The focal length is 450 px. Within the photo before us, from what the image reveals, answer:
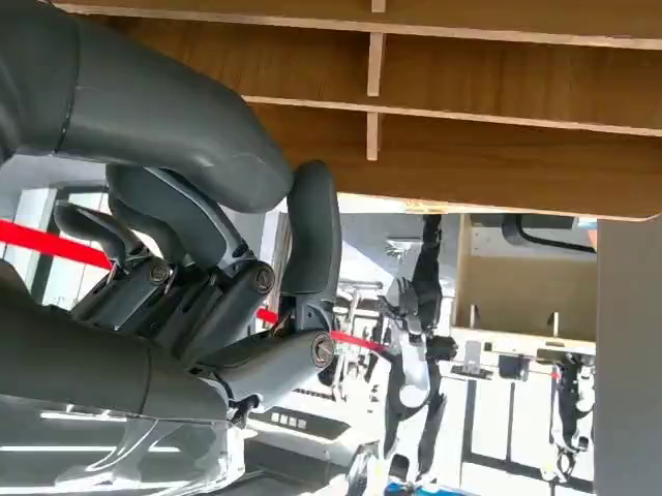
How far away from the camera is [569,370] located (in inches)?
151.35

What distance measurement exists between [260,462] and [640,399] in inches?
301.40

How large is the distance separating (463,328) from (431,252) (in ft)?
1.796

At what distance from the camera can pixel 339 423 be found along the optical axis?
7273 mm

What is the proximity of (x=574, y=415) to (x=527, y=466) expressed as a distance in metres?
4.002

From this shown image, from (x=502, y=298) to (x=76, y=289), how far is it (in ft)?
9.157

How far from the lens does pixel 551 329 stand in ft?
7.934

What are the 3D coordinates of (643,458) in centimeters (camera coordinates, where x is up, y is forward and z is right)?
(-11.1, 24.8, 16.4)

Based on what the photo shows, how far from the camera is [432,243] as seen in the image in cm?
219.4

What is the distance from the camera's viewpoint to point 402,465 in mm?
1766

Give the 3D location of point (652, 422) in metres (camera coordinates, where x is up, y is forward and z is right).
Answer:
(-0.094, 0.254, 0.172)

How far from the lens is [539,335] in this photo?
2.408 m

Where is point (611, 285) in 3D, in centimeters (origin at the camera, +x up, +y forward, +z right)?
(-2.3, 28.9, 17.1)

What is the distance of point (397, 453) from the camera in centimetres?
178.0

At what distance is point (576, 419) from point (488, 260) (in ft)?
5.880

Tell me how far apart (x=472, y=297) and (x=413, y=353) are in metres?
0.935

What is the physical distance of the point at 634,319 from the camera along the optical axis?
0.909ft

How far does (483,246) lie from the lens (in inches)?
115.31
